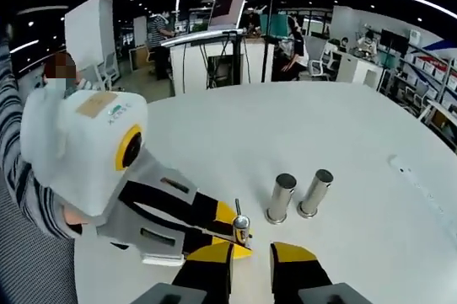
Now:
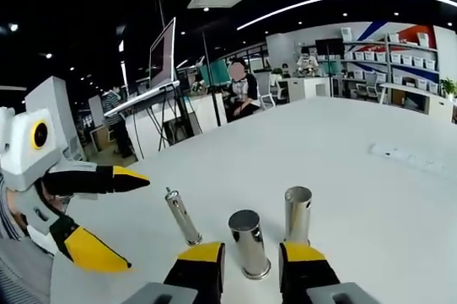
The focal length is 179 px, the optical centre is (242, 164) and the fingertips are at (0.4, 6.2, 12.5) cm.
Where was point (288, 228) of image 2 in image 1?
[308, 195]
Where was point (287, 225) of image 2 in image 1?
[308, 192]
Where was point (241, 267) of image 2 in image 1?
[265, 210]
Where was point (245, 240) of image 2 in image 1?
[282, 195]
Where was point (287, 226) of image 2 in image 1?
[308, 193]
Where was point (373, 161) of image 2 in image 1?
[387, 172]
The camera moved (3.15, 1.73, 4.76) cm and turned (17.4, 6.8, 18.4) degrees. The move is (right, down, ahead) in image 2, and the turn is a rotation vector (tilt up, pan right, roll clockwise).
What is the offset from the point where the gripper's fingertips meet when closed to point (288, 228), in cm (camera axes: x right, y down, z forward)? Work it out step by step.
Match in image 1: (308, 195)
Lens distortion: too large to triangulate
Depth by eye ~ 13.2 cm
Right of the camera ~ 3.7 cm
Down from the camera ~ 5.1 cm
Offset = (right, down, depth) - fingertips = (3.7, 5.1, 13.2) - (0.4, 6.2, 12.5) = (3.3, -1.1, 0.7) cm
Is that point where the fingertips would close? maybe
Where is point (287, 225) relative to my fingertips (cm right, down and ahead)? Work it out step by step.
Match in image 1: (308, 192)
Lens distortion: too large to triangulate
Depth by eye ~ 13.1 cm
Right of the camera ~ 3.6 cm
Down from the camera ~ 4.7 cm
Offset = (right, down, depth) - fingertips = (3.6, 4.7, 13.1) - (0.4, 6.2, 12.5) = (3.2, -1.5, 0.6) cm
Is that point where the fingertips would close? maybe
